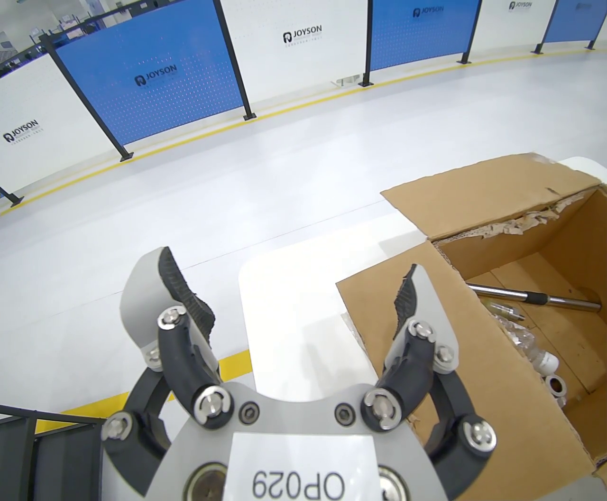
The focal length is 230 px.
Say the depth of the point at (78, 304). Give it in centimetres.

128.5 centimetres

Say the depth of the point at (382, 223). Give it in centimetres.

49.8 centimetres

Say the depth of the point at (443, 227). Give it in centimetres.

26.6 centimetres

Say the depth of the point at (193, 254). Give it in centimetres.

139.2 centimetres

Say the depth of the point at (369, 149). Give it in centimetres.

181.0 centimetres

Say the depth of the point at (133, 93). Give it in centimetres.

204.1 centimetres

